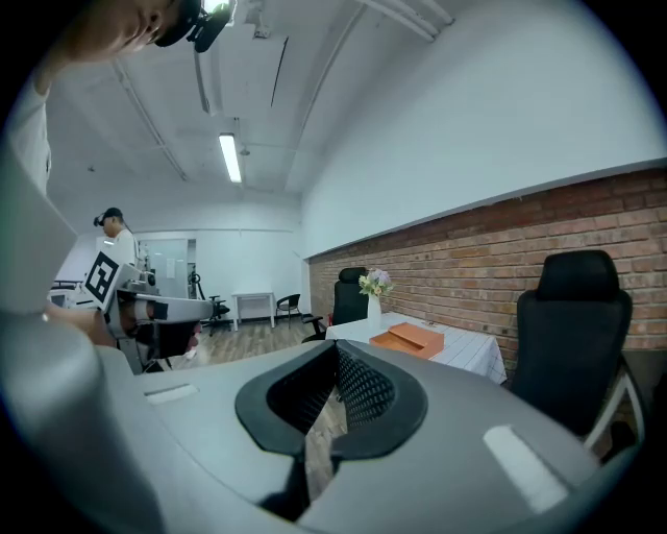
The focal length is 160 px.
* **depth to the spot at pixel (305, 260) (m):** 3.7
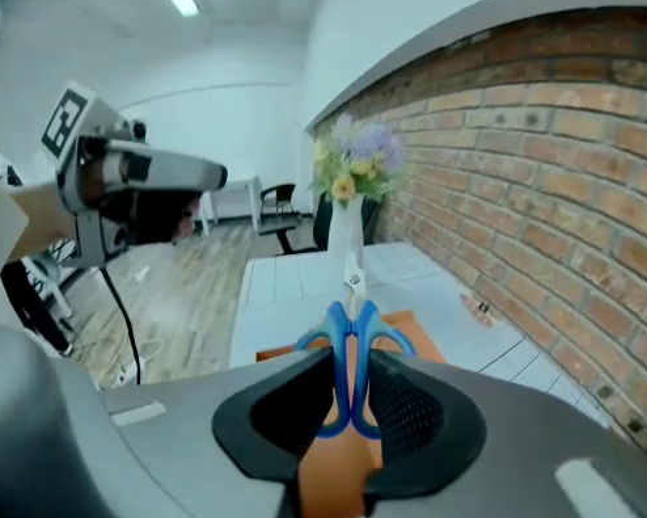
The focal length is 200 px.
* **depth to the spot at pixel (297, 202) (m):** 3.3
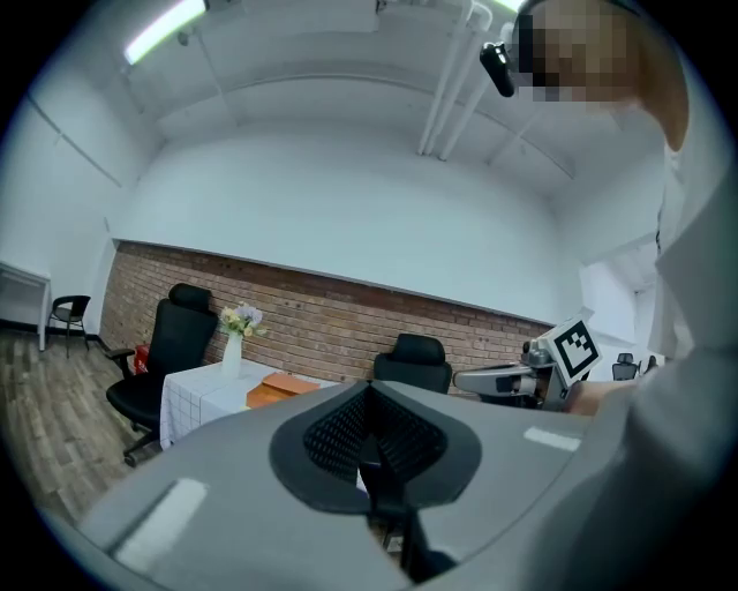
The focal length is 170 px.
* **depth to the spot at pixel (358, 344) (m):** 1.1
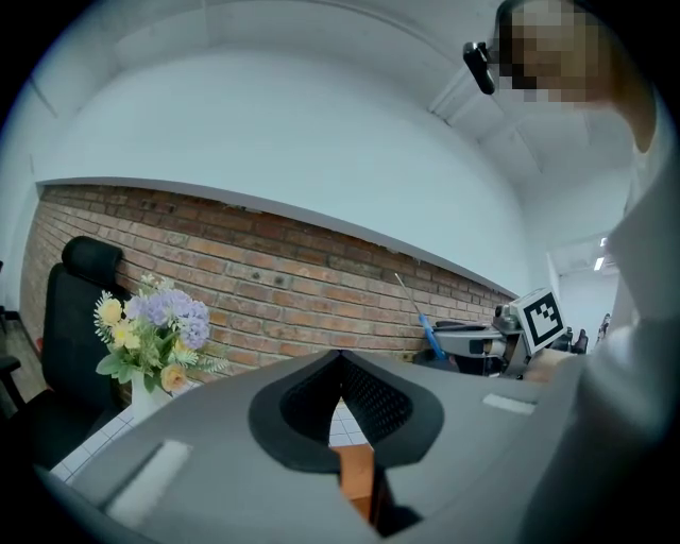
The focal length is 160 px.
* **depth to the spot at pixel (232, 343) (m):** 0.5
